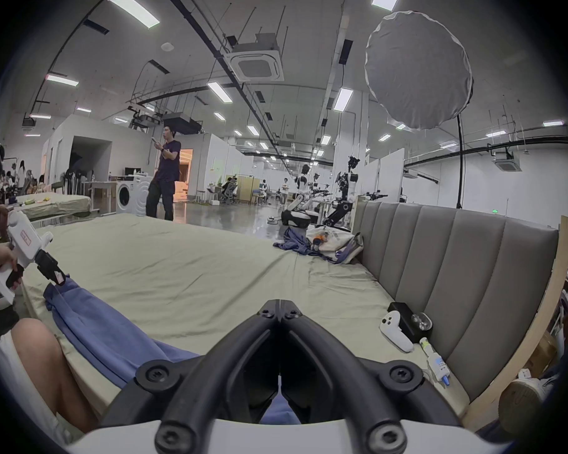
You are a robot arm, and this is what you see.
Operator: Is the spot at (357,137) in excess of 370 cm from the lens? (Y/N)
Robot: Y
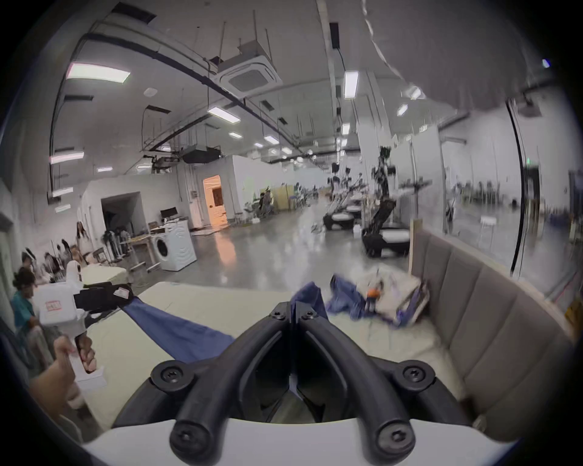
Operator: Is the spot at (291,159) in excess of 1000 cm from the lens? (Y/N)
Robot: N
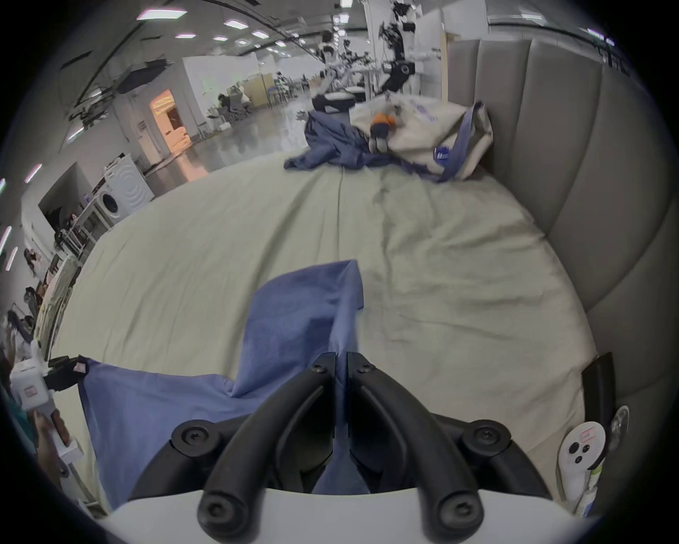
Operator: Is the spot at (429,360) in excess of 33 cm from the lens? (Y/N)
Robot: N
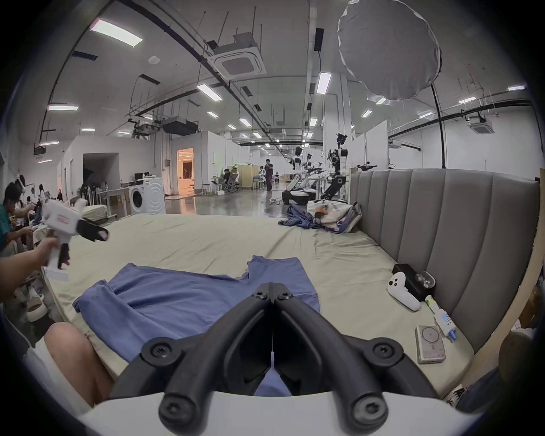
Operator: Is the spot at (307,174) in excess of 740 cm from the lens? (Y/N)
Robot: N
